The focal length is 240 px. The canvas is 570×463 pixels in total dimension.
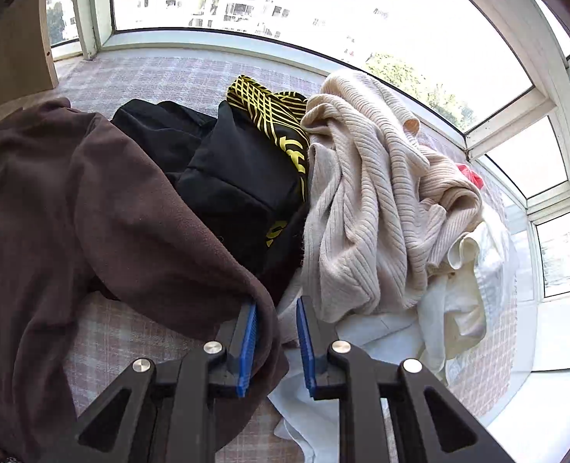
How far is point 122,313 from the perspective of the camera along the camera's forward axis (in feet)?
0.581

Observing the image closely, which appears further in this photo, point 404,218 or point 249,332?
point 404,218

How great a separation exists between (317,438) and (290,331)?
132 mm

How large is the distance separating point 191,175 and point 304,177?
9.2 centimetres

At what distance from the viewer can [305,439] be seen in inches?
6.58

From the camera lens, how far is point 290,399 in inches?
7.04

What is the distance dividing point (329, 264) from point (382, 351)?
0.105m

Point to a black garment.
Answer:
[237,184]

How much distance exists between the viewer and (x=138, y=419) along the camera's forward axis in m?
0.037

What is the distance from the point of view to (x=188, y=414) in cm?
4.3

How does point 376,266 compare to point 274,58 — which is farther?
point 274,58

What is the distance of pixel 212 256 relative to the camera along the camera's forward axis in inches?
4.52

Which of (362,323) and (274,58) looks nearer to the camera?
(362,323)

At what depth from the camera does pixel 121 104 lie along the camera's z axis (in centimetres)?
24.2

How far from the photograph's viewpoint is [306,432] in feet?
0.557

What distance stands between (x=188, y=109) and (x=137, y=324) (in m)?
0.247

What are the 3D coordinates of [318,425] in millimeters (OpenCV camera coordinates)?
(34, 182, 168)

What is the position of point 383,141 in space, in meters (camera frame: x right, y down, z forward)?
(0.075, -0.068, 0.161)

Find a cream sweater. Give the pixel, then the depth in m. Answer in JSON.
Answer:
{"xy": [372, 215], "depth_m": 0.141}
